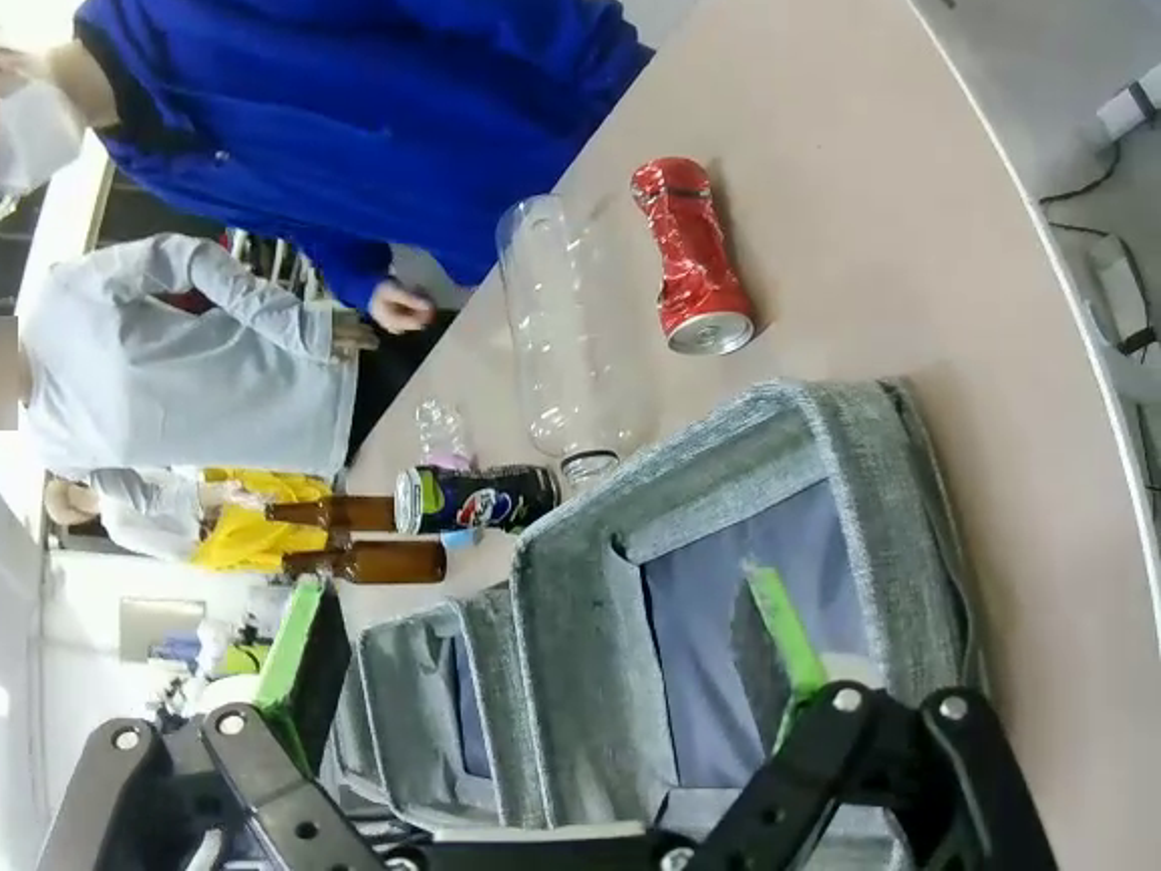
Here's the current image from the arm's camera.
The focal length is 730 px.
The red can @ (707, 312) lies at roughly 0.394 m from the camera.
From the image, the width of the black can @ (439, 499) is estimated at 0.047 m.
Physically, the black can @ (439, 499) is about 0.139 m in length.
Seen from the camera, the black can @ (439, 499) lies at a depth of 0.575 m.
